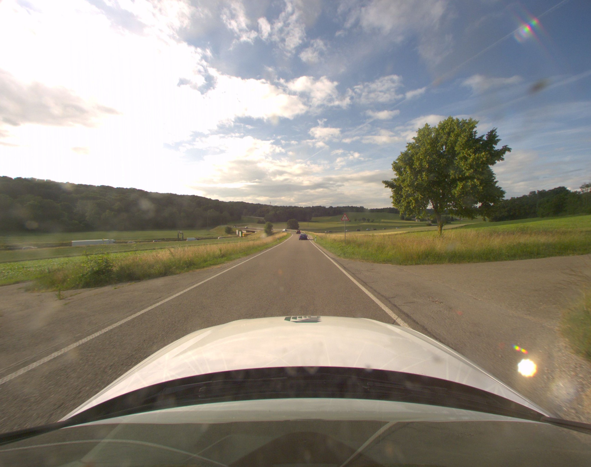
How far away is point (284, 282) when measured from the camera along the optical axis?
687cm

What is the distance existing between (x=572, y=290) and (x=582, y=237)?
11.3 meters

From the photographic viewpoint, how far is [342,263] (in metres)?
11.1

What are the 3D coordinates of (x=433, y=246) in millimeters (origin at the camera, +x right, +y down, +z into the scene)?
(6296, 649, 10383)

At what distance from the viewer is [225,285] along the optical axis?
663 centimetres

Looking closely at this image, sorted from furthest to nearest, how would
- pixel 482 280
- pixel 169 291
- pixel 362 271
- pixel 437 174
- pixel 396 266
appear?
pixel 437 174 > pixel 396 266 > pixel 362 271 > pixel 482 280 > pixel 169 291

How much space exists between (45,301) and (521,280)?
14255 mm

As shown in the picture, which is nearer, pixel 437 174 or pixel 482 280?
pixel 482 280

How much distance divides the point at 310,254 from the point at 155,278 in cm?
996

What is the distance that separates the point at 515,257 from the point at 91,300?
49.4 feet

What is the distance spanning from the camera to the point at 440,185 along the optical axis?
17667mm

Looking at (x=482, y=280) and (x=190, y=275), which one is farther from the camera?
(x=190, y=275)

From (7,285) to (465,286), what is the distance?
73.6 ft

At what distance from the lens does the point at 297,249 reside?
2132 centimetres

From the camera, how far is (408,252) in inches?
428

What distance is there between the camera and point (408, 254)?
35.3 feet

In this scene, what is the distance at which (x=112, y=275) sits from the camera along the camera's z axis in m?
9.47

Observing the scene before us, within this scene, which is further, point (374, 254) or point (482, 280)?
point (374, 254)

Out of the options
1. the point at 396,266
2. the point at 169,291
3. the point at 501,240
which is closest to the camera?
the point at 169,291

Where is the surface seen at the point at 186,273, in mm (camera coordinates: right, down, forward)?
(-4811, 1750, 9419)

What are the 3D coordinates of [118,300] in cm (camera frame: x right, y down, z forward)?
(-451, 169, 552)

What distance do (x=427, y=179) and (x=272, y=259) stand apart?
44.2ft

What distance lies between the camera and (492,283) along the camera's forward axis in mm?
6272
